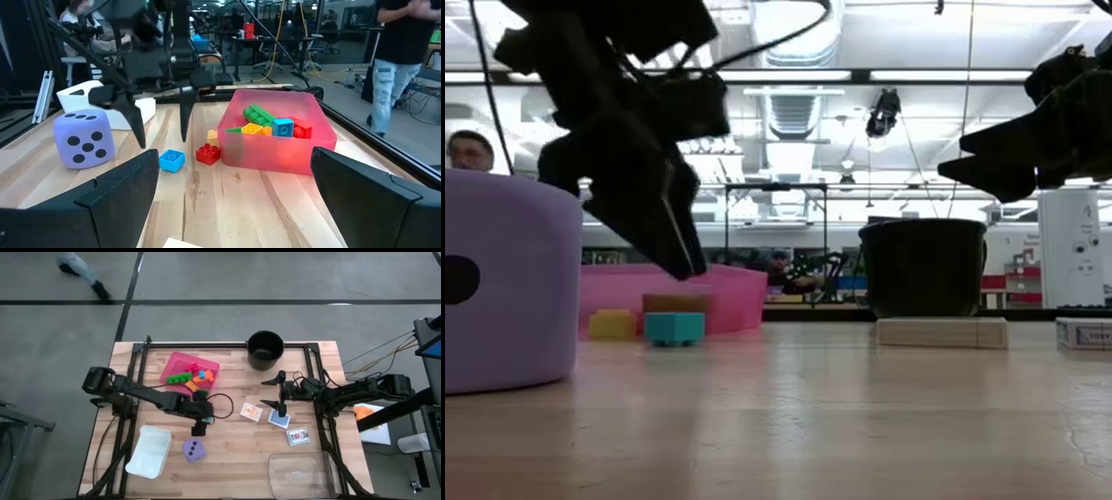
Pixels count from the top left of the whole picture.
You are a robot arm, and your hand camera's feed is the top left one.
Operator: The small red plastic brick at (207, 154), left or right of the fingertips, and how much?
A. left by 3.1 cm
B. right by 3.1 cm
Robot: A
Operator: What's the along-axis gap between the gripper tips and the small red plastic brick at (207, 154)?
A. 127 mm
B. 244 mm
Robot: B
